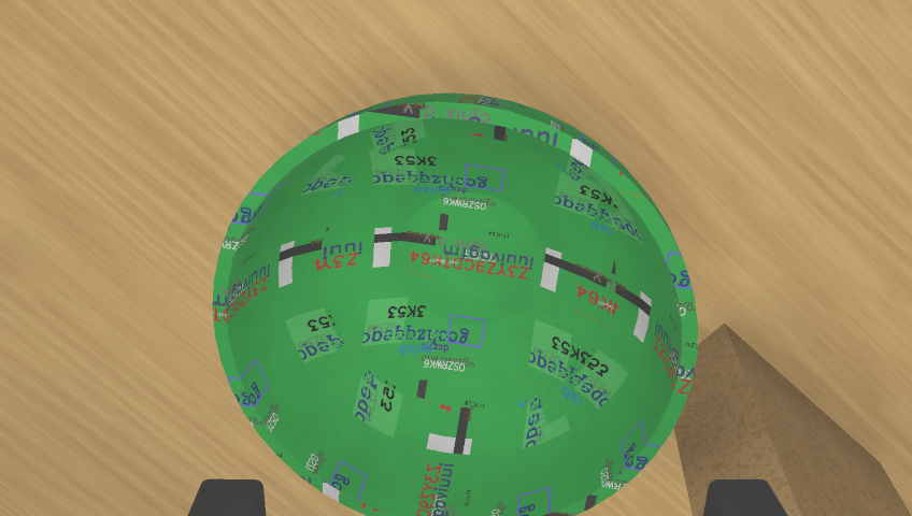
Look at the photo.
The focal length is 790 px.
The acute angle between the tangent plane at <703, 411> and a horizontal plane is 90°.
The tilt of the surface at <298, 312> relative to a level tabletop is 57°.
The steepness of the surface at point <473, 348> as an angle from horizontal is 32°.
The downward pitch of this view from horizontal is 66°.
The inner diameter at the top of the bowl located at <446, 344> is 14.6 centimetres.
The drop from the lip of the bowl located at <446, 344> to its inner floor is 6.9 centimetres.
